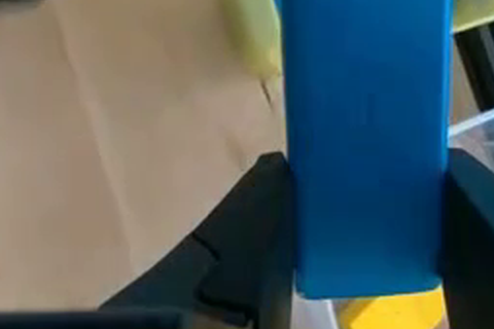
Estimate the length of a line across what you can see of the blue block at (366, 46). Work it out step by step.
Real span ~ 2.3 cm
Edge pixels: (282, 46), (448, 46)
Apparent span = 448 - 282 = 166 px
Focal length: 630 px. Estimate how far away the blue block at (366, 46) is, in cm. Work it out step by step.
Depth = focal length * real span / apparent span = 630 * 2.3 / 166 = 8.7 cm
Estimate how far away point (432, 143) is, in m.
0.092
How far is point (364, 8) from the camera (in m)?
0.089
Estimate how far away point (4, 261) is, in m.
0.236
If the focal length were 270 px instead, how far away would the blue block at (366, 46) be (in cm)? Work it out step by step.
Depth = focal length * real span / apparent span = 270 * 2.3 / 166 = 3.7 cm
